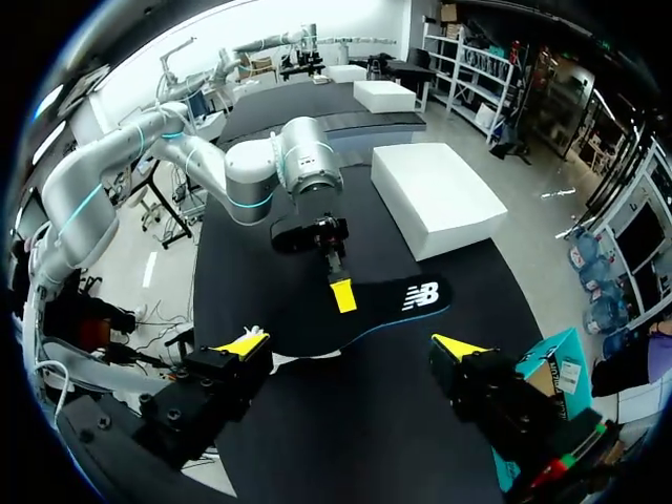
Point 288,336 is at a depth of 0.261 m.
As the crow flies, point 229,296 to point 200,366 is 0.572 m.
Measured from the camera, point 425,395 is 0.424 m away.
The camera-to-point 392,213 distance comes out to 0.679 m.
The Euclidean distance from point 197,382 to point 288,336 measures 0.213 m.
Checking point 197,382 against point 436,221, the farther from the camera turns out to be point 436,221.
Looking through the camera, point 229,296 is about 0.552 m away.
